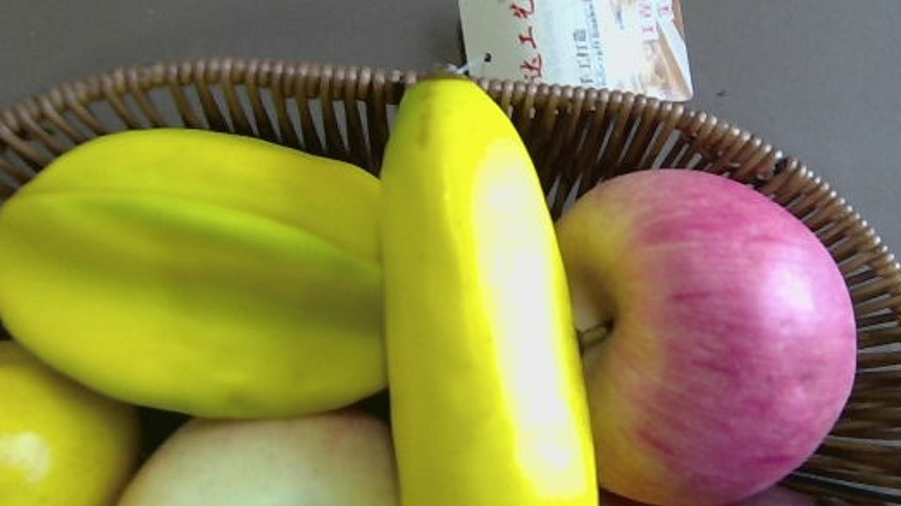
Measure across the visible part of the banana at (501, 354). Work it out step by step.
Physical size ≈ 3.9 cm
Edges: (388, 362), (576, 349)
Size in pixels = √((576 − 388)² + (362 − 349)²) = 188 px
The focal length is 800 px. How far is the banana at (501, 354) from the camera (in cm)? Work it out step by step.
Distance = focal length × physical size / size in pixels = 800 × 3.9 / 188 = 16.6 cm
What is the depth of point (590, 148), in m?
0.224
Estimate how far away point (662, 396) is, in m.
0.170
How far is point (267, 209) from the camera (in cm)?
18.2
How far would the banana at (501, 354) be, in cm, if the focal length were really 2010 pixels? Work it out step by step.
Distance = focal length × physical size / size in pixels = 2010 × 3.9 / 188 = 41.7 cm
